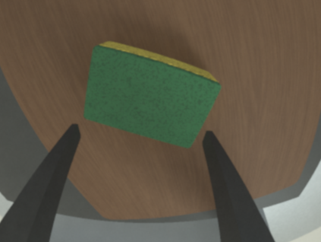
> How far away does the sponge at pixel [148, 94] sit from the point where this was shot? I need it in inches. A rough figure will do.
The depth is 5 inches.
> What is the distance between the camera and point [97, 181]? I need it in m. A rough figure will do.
It's roughly 0.25 meters from the lens.
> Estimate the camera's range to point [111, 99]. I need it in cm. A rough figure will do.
Roughly 14 centimeters from the viewpoint.
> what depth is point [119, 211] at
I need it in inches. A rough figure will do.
12 inches or so.
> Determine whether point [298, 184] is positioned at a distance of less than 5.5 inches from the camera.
no
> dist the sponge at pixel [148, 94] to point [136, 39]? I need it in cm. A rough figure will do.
They're about 6 centimeters apart.
